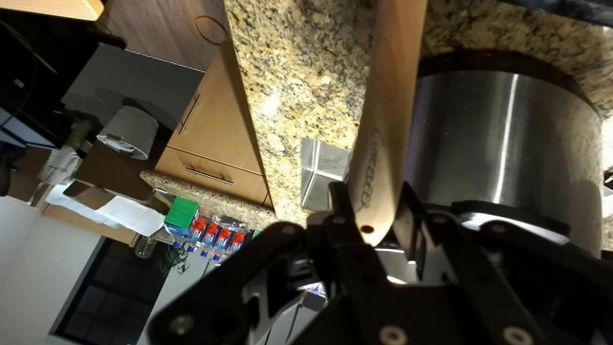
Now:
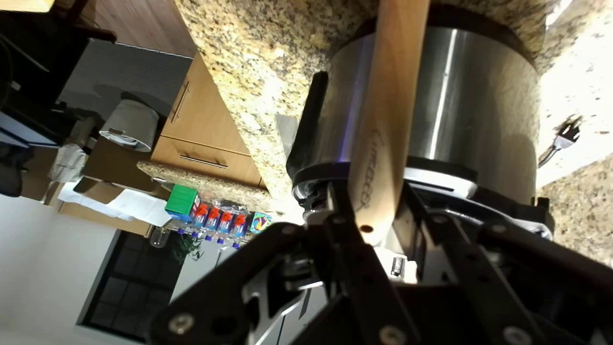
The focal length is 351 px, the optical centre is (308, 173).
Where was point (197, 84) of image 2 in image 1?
[208, 98]
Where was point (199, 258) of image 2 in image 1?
[185, 271]
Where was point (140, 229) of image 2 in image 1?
[125, 237]
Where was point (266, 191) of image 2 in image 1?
[271, 211]
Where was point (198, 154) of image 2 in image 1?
[203, 167]
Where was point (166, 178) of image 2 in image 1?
[169, 190]
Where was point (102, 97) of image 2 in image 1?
[103, 102]
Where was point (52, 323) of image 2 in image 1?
[23, 331]
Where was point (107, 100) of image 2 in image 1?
[108, 105]
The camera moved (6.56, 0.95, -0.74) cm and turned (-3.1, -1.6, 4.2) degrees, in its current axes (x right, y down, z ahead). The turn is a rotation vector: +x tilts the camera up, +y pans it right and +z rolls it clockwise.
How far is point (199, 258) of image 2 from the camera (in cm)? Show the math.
Match in image 1: (185, 271)
Lens distortion: small
With the camera's turn undone = (185, 271) rotated by (3.1, 1.6, -4.2) degrees = (204, 258)
Shift in x = 204 − 199 = 5 px, too small to triangulate
Depth ≈ 507.9 cm
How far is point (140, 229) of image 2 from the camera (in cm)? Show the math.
Match in image 1: (125, 237)
Lens distortion: small
With the camera's turn undone = (125, 237) rotated by (3.1, 1.6, -4.2) degrees = (143, 229)
Shift in x = 143 − 140 = 3 px, too small to triangulate
Depth ≈ 489.4 cm
